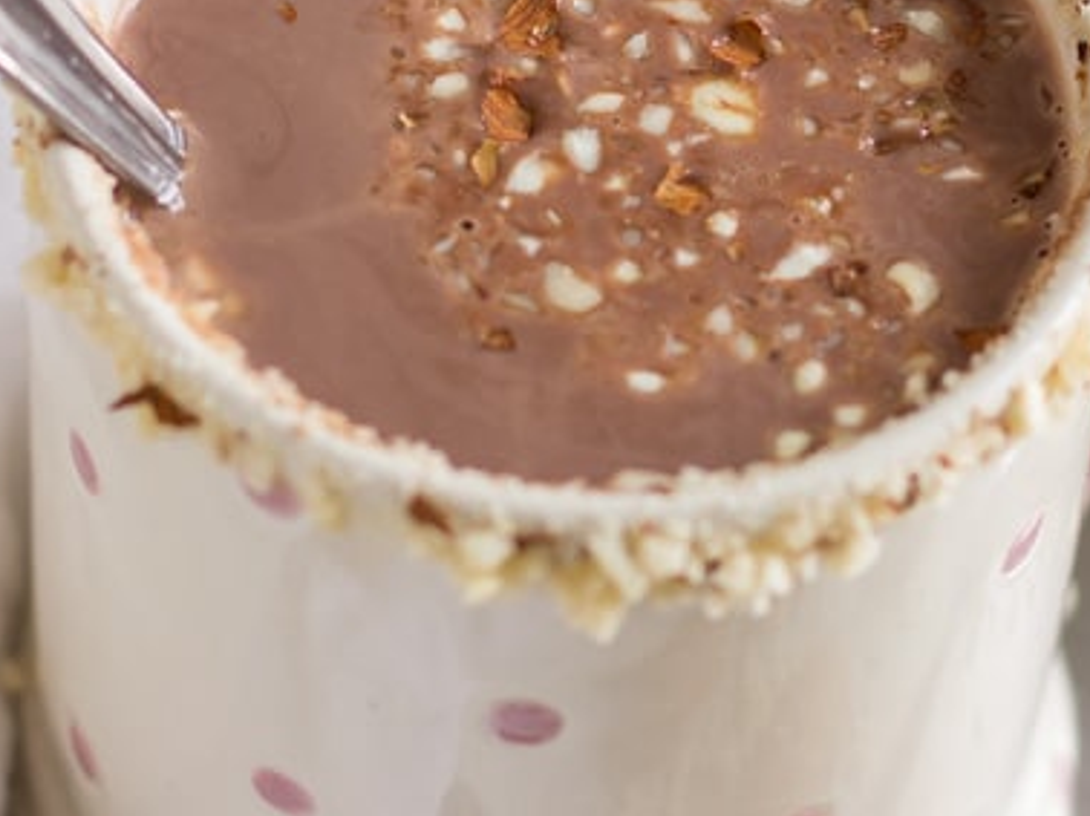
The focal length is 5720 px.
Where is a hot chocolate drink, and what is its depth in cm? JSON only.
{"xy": [598, 116], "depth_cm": 40.7}
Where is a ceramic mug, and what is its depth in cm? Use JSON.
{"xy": [699, 655], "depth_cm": 39.5}
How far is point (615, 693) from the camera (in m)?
0.397
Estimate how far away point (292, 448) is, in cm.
38.5
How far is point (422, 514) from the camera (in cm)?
38.4
